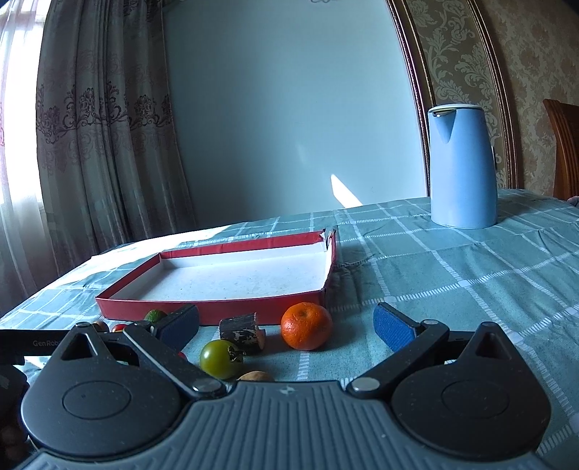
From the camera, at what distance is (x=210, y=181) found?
1370 millimetres

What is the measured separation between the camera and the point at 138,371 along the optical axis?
0.056 meters

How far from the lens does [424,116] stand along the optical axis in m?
0.832

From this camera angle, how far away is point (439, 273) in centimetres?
28.8

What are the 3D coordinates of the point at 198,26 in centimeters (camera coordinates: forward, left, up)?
(110.9, 49.6, 120.8)

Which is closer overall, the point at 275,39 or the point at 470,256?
the point at 470,256

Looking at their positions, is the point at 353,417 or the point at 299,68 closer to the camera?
the point at 353,417

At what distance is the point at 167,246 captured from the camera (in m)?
0.647

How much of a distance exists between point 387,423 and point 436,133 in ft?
1.666

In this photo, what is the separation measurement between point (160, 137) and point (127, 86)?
1.163ft

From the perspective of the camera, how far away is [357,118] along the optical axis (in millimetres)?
1022

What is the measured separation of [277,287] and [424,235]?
26.7 cm

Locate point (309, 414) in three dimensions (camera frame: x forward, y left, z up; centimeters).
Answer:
(4.7, -0.5, -3.6)

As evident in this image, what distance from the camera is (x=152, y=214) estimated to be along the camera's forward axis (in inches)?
48.56

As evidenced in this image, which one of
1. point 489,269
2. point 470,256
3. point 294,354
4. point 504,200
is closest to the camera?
point 294,354

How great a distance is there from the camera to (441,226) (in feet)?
1.477

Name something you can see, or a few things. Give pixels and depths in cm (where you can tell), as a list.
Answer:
- green tomato (220, 358): 18.7 cm
- empty red box (224, 310): 26.0 cm
- blue kettle (461, 166): 39.0 cm
- wooden chair (563, 148)
- smaller dark cylinder (241, 331): 21.8 cm

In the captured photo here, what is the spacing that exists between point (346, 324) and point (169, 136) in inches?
57.12
